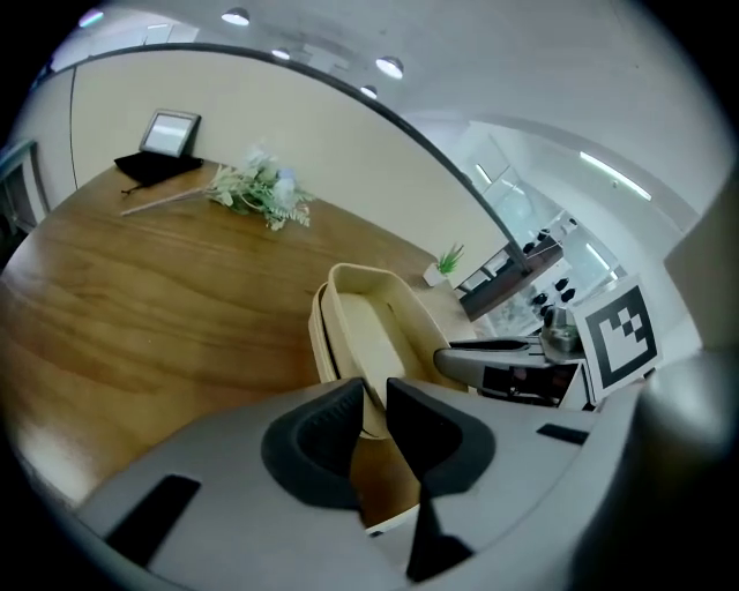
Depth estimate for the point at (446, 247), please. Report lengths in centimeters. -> 62.1 cm
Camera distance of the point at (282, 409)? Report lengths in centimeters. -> 6.1 cm
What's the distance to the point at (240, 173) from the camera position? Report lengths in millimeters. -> 207 mm
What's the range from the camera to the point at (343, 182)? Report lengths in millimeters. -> 399 mm
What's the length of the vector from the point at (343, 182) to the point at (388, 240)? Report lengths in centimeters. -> 19.8 cm
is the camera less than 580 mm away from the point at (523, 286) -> no
